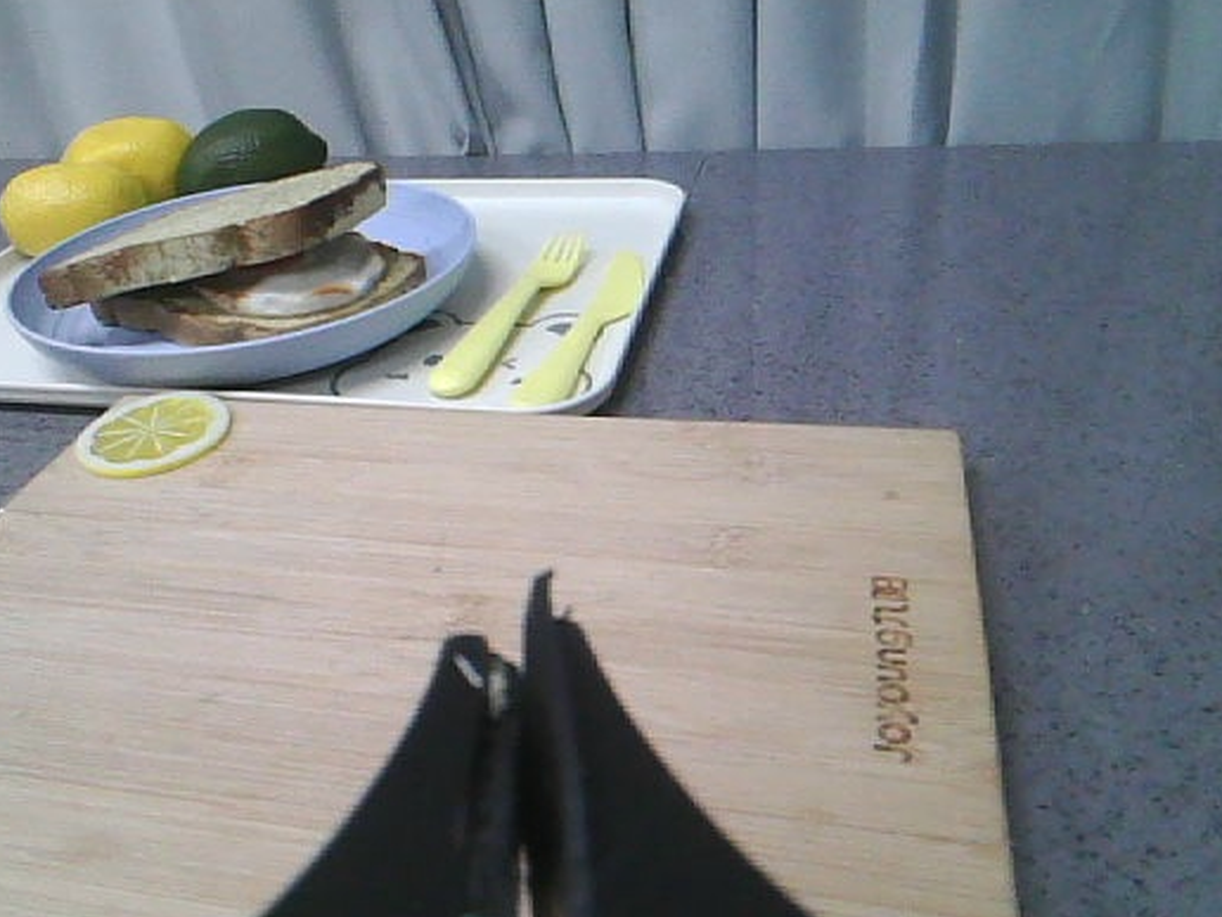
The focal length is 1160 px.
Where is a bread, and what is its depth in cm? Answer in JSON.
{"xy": [261, 223], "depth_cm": 48.6}
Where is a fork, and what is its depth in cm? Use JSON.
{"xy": [458, 377], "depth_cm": 47.6}
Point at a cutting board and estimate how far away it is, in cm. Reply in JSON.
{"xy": [84, 759], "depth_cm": 30.6}
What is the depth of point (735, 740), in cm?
28.3
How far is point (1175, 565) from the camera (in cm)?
34.5
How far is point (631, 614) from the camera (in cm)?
32.7
